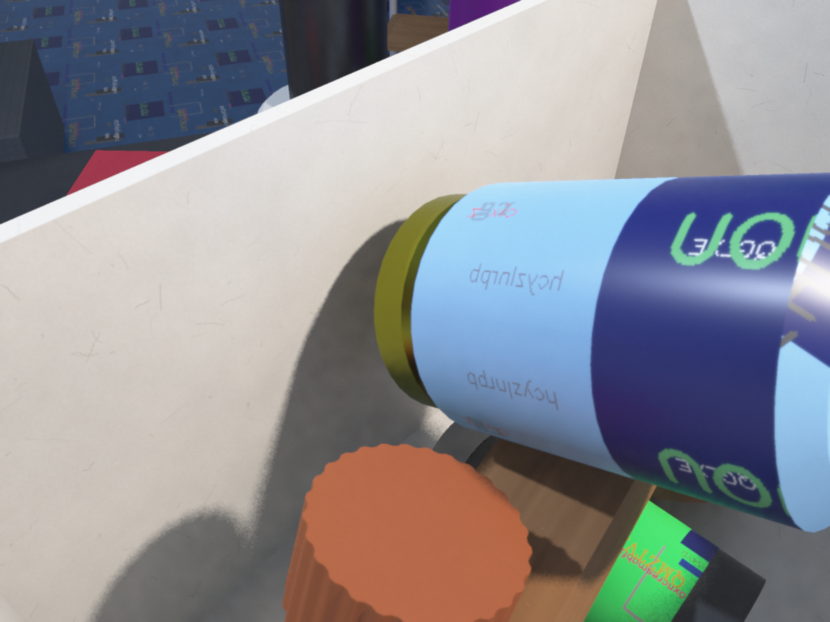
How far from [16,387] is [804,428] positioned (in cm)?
15.0

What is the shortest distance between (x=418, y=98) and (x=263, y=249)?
0.204ft

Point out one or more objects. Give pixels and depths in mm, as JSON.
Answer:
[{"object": "jar", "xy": [630, 329], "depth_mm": 135}]

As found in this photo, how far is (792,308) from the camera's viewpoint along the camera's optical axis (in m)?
0.115

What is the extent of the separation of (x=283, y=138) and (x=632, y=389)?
98 millimetres

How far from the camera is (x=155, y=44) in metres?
2.460

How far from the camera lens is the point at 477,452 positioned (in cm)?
24.9

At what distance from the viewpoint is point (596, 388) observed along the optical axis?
0.465 feet

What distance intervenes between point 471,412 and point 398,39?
169.1 centimetres

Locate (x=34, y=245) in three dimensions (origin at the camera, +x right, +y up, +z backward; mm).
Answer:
(-73, 12, -136)

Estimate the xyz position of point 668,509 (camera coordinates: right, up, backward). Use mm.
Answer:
(100, -79, -281)

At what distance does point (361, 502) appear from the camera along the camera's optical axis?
0.149m

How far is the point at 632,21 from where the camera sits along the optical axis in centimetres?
27.6

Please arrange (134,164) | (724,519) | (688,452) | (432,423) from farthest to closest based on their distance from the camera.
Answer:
1. (134,164)
2. (432,423)
3. (724,519)
4. (688,452)

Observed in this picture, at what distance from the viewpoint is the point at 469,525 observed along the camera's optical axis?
15.1cm

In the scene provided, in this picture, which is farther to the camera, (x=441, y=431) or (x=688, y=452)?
(x=441, y=431)

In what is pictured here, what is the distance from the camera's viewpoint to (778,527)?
276 mm

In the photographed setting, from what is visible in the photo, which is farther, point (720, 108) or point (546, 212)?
point (720, 108)
